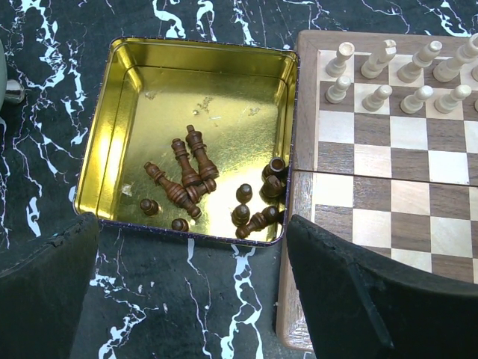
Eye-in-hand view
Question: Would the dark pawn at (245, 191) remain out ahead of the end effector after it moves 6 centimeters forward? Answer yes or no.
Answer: yes

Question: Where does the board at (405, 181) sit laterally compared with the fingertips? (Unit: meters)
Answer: 0.178 meters to the right

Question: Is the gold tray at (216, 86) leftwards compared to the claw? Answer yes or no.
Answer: no

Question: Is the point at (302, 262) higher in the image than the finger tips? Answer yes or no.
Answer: no

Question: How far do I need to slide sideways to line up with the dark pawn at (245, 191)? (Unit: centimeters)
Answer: 4.5 centimeters to the right

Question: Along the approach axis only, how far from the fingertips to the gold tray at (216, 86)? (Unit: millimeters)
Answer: 200 millimeters

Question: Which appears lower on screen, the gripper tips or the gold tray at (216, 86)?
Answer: the gripper tips

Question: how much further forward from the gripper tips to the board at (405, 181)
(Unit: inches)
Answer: 3.6 inches

